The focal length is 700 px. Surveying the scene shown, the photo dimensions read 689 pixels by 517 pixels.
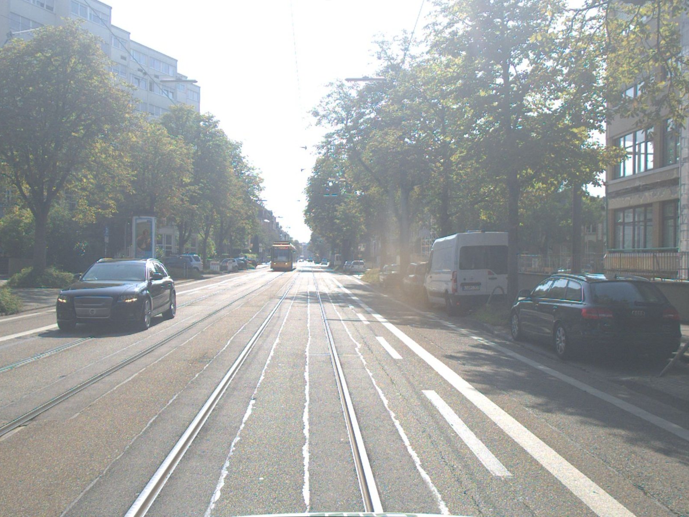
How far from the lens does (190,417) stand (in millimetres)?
6603

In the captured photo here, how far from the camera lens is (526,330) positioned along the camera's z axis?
14428 mm

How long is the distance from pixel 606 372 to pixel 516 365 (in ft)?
4.20

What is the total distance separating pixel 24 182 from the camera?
2997cm

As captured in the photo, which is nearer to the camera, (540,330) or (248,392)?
(248,392)

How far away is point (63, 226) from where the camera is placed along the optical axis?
40474mm

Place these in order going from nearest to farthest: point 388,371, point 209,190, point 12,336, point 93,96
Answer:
point 388,371 → point 12,336 → point 93,96 → point 209,190

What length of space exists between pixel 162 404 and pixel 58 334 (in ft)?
24.3

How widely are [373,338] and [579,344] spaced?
12.7 feet

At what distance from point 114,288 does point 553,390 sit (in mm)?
9480

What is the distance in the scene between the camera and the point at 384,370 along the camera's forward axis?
9.57m

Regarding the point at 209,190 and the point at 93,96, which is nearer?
the point at 93,96

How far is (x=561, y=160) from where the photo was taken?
17.8 m

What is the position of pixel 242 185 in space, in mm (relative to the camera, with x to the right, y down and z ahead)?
(-10887, -7407, 73775)

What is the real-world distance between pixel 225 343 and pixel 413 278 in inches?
769

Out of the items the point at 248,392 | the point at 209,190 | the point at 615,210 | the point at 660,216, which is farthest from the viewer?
the point at 209,190

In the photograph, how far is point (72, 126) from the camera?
96.3 ft

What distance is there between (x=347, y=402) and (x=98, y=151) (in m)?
28.1

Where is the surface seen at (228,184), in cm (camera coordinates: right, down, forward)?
(-1062, -645, 6335)

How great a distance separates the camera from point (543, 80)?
11.5 m

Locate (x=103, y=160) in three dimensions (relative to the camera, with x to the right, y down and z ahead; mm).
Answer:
(-11389, -4443, 32570)

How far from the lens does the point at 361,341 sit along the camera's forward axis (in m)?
12.9

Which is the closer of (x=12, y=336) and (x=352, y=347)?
(x=352, y=347)
